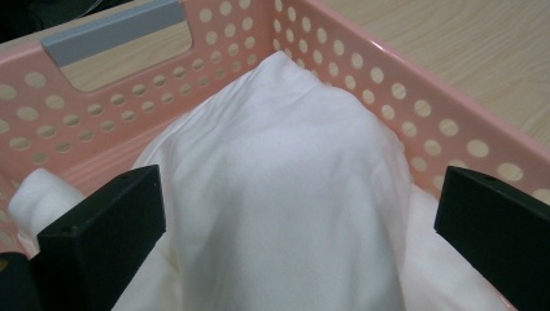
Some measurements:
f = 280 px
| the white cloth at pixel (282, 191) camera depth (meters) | 0.104 |
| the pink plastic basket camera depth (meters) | 0.190 |
